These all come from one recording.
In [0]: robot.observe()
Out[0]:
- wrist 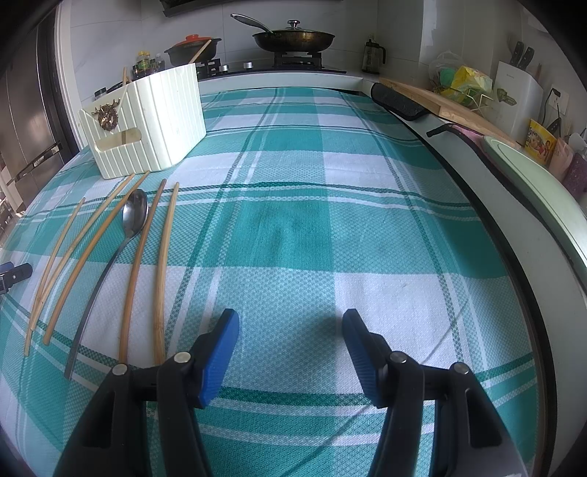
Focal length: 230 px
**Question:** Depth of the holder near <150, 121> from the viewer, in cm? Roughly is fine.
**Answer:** 19cm.

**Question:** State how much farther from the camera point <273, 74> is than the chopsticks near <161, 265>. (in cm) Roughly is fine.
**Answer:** 36cm.

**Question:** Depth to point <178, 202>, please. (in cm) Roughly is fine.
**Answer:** 19cm.

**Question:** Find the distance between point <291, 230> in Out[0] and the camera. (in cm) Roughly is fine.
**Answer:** 17cm.

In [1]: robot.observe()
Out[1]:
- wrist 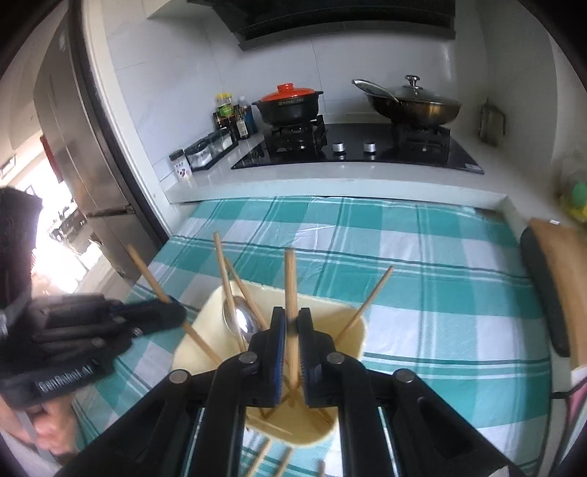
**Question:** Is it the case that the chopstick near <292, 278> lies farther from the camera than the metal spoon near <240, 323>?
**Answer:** No.

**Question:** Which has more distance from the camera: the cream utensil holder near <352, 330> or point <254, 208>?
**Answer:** Point <254, 208>.

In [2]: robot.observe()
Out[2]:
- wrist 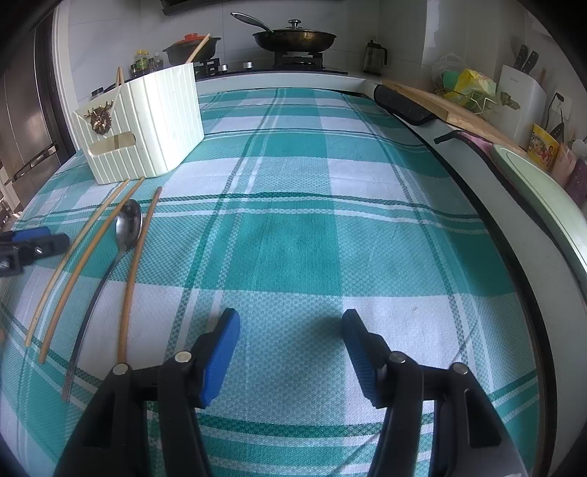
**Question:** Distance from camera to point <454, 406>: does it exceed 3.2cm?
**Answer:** Yes.

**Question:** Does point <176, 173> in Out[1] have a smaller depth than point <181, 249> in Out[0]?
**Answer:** No.

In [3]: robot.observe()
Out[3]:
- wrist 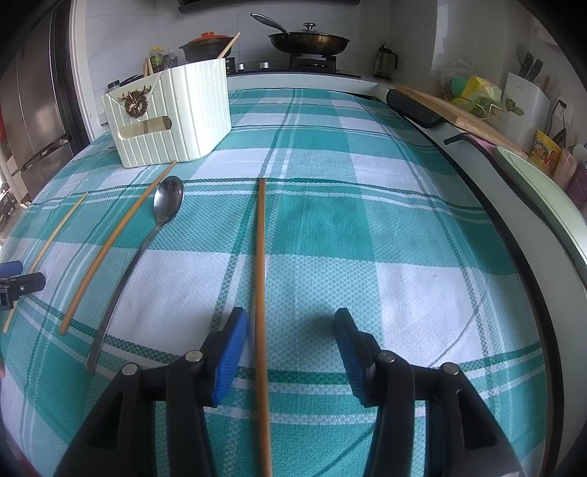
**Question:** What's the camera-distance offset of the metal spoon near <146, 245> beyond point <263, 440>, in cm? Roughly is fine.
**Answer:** 8cm.

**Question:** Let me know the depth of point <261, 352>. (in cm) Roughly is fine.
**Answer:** 11cm.

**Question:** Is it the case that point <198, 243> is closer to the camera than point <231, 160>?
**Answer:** Yes.

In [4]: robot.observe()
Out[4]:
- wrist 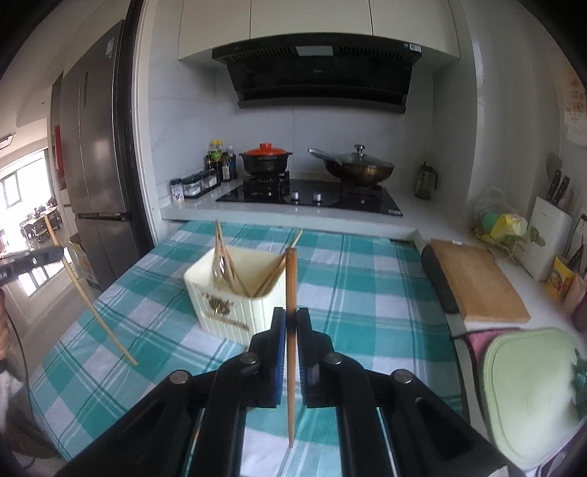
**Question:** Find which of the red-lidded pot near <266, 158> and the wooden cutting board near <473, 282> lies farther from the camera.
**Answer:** The red-lidded pot.

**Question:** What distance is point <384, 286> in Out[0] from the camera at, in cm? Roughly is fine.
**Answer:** 13cm.

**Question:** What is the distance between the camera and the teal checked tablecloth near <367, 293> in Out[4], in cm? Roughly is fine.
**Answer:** 49cm.

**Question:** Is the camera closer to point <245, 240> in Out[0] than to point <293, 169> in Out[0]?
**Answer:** Yes.

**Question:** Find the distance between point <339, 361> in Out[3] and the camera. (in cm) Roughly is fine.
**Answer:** 11cm.

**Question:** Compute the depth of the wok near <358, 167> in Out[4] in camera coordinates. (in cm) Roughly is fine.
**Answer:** 79cm.

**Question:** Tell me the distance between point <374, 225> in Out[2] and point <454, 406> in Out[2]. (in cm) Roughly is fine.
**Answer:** 14cm.

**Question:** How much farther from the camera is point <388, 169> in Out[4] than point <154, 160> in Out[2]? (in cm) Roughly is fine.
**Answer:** 60cm.

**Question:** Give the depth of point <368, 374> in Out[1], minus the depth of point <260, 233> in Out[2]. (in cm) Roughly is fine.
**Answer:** -10cm.

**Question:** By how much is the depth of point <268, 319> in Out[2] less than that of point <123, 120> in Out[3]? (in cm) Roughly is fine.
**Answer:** 7cm.

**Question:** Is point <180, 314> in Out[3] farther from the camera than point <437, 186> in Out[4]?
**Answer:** No.

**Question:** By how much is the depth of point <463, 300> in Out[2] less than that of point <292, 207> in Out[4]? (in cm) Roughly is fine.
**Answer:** 69cm.

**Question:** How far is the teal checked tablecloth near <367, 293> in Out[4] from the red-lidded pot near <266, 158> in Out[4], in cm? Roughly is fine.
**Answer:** 72cm.

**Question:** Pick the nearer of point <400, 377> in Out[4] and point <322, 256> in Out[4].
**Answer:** Point <400, 377> in Out[4].

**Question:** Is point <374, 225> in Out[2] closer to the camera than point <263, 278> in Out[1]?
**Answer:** Yes.

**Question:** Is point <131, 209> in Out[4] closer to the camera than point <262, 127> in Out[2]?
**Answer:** No.

